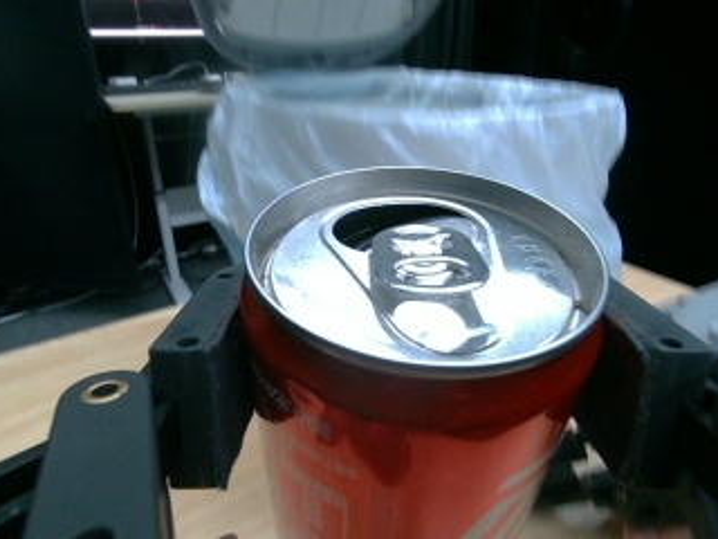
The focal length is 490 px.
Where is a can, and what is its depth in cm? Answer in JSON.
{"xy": [422, 302], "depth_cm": 7.5}
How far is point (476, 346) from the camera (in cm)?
6.7
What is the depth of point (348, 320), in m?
0.071
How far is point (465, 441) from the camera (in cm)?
6.5
